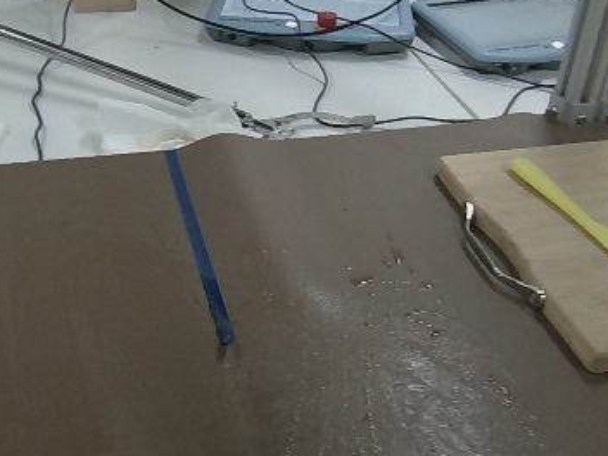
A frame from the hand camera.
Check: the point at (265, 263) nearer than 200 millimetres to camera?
nope

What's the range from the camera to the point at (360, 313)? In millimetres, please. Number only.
532

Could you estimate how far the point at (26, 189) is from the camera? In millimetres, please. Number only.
624

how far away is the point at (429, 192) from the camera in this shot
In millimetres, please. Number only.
657

